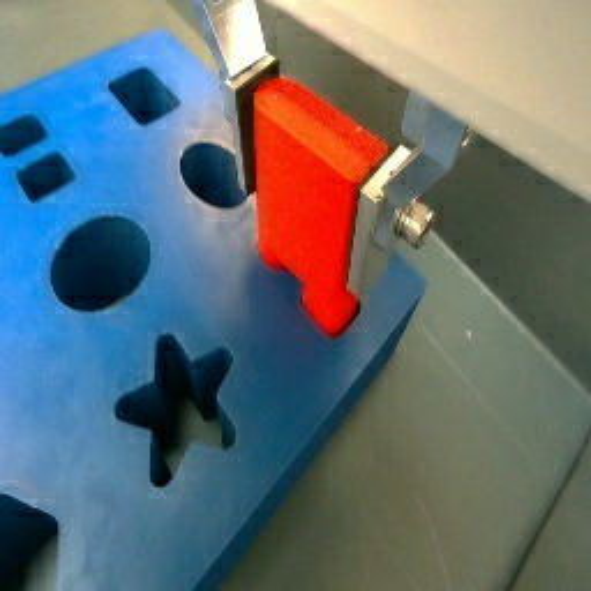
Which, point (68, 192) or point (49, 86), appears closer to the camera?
point (68, 192)

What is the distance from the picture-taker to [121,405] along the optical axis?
0.137 m

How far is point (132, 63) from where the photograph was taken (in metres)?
0.234

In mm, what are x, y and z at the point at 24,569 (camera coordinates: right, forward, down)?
(-109, 147, 84)

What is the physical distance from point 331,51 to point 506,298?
18.2 centimetres

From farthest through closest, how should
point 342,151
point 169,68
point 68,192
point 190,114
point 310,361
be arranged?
point 169,68 → point 190,114 → point 68,192 → point 310,361 → point 342,151

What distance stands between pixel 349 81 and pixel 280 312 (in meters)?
0.177

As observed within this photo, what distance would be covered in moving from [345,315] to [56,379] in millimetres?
114

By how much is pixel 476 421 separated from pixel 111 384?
0.599 feet

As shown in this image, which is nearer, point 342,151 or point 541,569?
point 342,151

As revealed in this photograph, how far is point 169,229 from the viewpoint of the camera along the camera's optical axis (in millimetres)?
174

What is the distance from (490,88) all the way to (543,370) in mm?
197

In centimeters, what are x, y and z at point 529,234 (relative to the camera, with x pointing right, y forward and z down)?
(14.1, 21.0, -2.7)

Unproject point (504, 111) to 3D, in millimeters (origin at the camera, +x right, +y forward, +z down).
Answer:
(40, 66, -26)

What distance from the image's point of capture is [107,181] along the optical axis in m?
0.186

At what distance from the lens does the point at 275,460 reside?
0.131 metres

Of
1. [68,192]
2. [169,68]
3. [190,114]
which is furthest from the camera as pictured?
[169,68]

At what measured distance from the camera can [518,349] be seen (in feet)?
0.716

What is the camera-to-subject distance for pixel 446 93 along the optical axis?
0.072 meters

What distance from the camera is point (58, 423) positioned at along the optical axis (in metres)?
0.130

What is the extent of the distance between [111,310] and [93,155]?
0.262 ft

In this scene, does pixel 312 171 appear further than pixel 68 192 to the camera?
No

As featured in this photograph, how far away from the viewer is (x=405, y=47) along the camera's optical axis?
74mm
